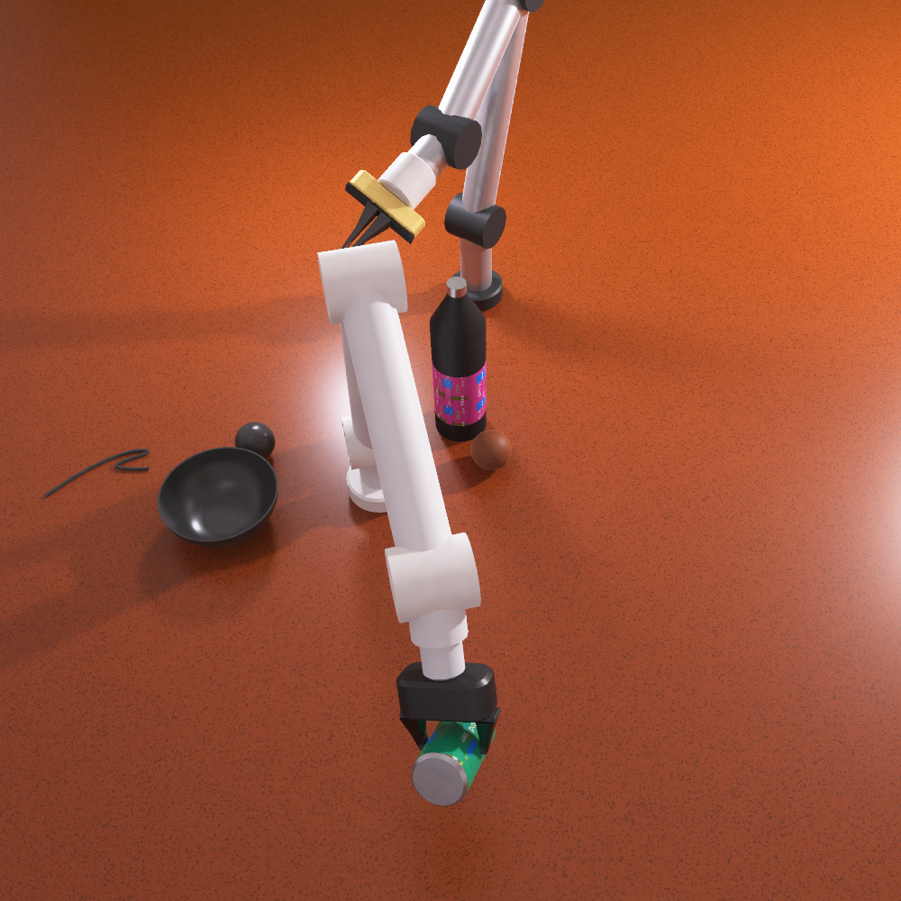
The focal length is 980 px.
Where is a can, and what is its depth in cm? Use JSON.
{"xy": [448, 763], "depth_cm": 106.3}
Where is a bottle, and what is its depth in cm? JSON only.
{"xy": [459, 364], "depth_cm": 153.7}
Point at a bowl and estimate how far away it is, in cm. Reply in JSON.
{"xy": [218, 496], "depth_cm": 160.8}
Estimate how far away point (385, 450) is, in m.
1.080
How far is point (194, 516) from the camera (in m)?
1.581
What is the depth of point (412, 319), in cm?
188.3
